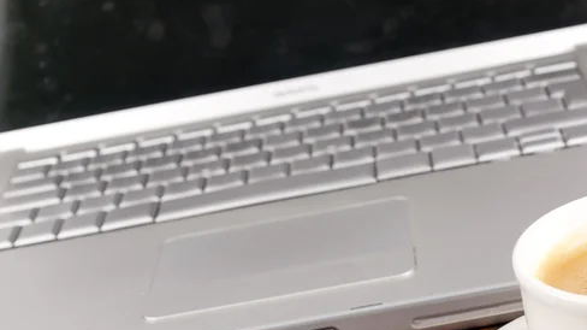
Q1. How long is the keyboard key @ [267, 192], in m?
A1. Maybe 0.091 metres.

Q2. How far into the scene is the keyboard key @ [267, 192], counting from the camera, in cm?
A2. It's roughly 59.7 centimetres from the lens.

